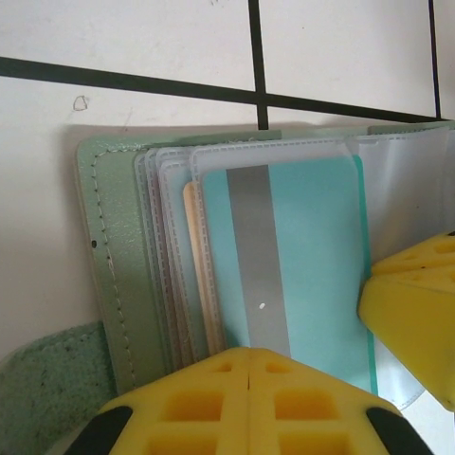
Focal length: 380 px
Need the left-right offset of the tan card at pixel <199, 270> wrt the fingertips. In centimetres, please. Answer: 1.2 centimetres left
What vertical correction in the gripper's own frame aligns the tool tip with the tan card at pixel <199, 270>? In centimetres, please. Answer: 2.4 centimetres up
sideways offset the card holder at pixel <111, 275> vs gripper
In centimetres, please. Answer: 3.0 centimetres left
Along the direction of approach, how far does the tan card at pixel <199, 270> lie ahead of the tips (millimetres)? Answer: 7 millimetres
